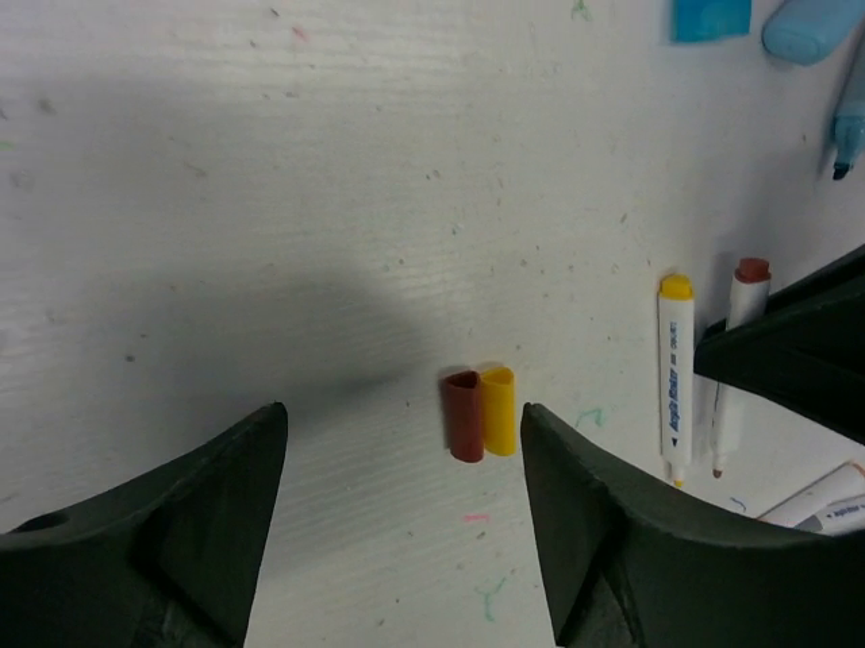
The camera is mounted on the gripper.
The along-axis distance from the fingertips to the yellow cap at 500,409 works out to 2cm.
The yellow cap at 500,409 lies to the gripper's right.
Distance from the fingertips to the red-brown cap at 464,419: 3cm.
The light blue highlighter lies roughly 19cm from the fingertips.
